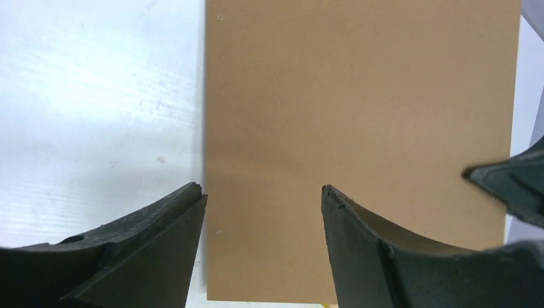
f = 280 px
please estimate depth for the spot at pixel (193, 68)
(Unit: millimetres) Reply in plain English. -> The spot at pixel (193, 68) sits 278 mm from the camera.
What is the distance between the camera and the spot at pixel (197, 239) in millimetres? Reply in plain English. -> The distance between the camera and the spot at pixel (197, 239) comes out to 138 mm.
How do the board at (359, 128) and the spot at pixel (373, 290) compare, which is closer to the camera? Reply in plain English. -> Of the spot at pixel (373, 290) and the board at (359, 128), the one nearer the lens is the spot at pixel (373, 290).
Does the spot at pixel (20, 95) appear deeper in the image than the spot at pixel (191, 36)? (yes/no) -> no
The spot at pixel (215, 167) — depth in millimetres? Reply in plain English. -> The spot at pixel (215, 167) appears at a camera distance of 286 mm.
Using depth, how far is the spot at pixel (193, 68) from the board at (359, 128) in millimetres? Reply in plain English. -> In the real scene, the spot at pixel (193, 68) and the board at (359, 128) are separated by 176 mm, point to point.
How far does the spot at pixel (369, 127) lie from the point of view of this shot in millimetres? Reply in plain English. -> The depth at the spot at pixel (369, 127) is 274 mm.
